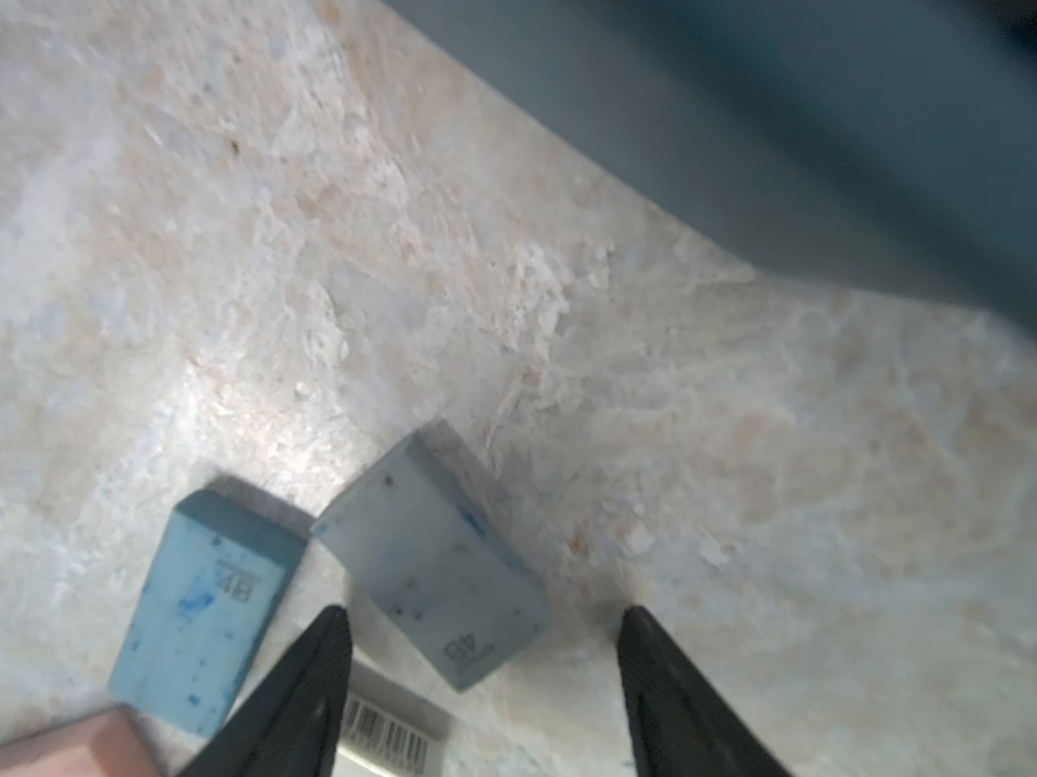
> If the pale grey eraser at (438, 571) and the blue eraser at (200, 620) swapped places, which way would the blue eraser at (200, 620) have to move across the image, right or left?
right
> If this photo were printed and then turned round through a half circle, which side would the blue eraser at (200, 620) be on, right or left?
right
